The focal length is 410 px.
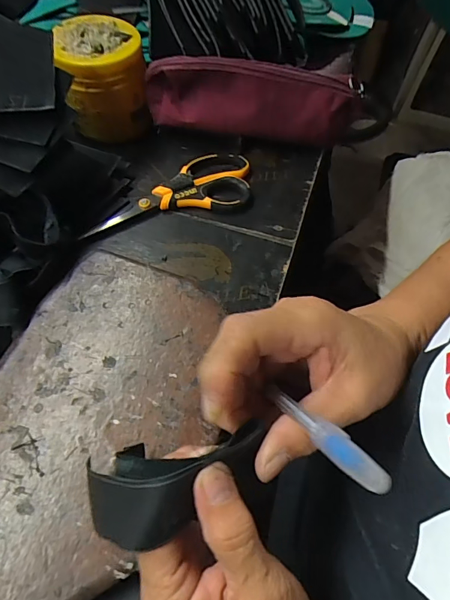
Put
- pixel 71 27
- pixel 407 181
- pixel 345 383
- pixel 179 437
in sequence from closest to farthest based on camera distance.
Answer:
1. pixel 345 383
2. pixel 179 437
3. pixel 71 27
4. pixel 407 181

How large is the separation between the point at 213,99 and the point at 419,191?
426 millimetres

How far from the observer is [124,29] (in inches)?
17.14

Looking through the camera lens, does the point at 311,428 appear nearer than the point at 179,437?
Yes

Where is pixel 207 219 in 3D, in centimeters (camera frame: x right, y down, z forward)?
(-1.7, -8.2, 42.1)

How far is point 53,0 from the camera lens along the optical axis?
608 mm

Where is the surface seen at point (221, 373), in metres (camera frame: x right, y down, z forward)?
(-0.002, 0.033, 0.183)

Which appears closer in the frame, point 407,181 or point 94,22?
point 94,22

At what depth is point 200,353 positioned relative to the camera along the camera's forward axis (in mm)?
315

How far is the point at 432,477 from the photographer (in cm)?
19.2

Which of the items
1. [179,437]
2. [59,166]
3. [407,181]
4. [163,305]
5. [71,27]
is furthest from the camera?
[407,181]

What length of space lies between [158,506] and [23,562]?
0.13m

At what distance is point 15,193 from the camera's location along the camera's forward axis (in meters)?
0.34

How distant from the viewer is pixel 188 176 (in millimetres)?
438

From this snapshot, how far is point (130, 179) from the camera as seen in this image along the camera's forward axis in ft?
1.48

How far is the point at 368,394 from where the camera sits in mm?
207

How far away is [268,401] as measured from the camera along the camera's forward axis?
0.23 meters

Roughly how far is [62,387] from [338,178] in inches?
55.63

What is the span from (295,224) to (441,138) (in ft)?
5.13

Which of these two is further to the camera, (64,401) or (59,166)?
(59,166)

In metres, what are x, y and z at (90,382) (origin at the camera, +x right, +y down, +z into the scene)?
(-0.098, 0.060, 0.300)

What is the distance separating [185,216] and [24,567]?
31.2 cm

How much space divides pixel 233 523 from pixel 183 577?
34mm
